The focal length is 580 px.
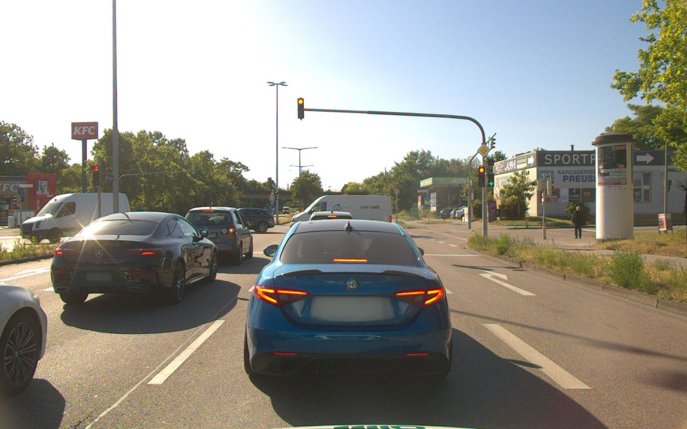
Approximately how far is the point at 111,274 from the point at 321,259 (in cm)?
498

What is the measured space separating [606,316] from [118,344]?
6.91m

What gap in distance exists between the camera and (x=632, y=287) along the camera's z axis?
11.1 m

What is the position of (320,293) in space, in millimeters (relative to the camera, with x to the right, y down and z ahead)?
(-222, 619, 4556)

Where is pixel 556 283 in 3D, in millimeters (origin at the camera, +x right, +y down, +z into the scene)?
(4685, 1557, 13067)

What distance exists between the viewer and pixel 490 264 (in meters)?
17.5

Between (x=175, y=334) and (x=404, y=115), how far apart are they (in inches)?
752

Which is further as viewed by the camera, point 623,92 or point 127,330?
point 623,92

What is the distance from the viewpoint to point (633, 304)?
33.1 feet

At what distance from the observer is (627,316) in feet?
29.3

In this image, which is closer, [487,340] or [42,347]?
[42,347]

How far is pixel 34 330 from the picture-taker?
4962mm

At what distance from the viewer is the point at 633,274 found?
11.0m

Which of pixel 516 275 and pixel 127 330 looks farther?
pixel 516 275

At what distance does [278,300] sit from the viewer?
4705 mm

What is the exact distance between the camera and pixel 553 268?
15.0 meters

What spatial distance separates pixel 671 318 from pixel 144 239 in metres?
8.02

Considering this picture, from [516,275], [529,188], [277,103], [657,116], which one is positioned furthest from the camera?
[277,103]

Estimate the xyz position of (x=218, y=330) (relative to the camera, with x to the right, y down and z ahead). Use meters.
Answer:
(-1.67, 1.45, 7.36)

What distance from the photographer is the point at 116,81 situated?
2551 centimetres

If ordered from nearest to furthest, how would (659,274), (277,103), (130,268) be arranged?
(130,268) < (659,274) < (277,103)

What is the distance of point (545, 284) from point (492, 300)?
2.98 m

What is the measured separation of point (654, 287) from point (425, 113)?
15410 millimetres
